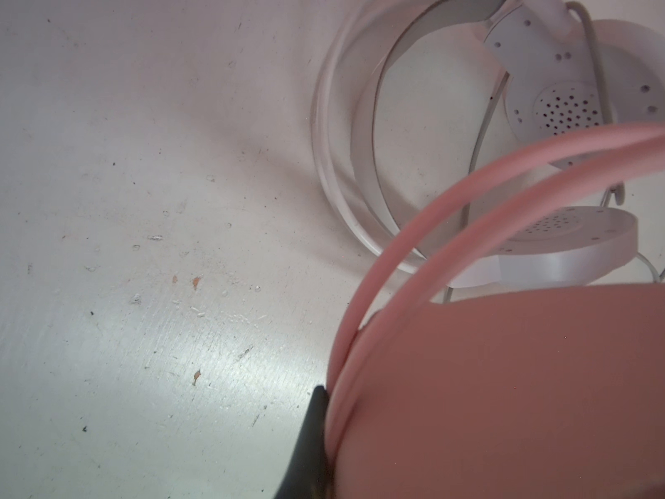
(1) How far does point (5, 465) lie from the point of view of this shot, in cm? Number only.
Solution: 16.9
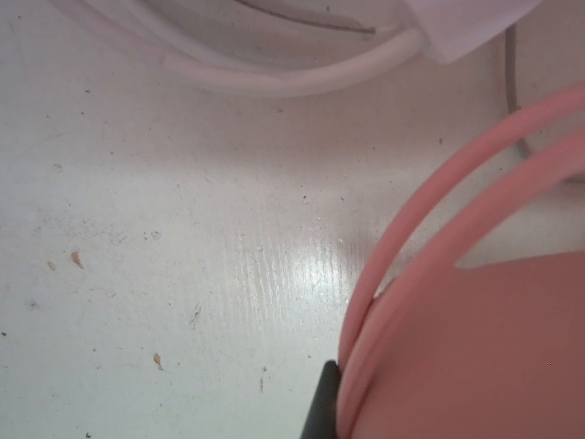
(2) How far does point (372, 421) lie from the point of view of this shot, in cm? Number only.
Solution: 6.6
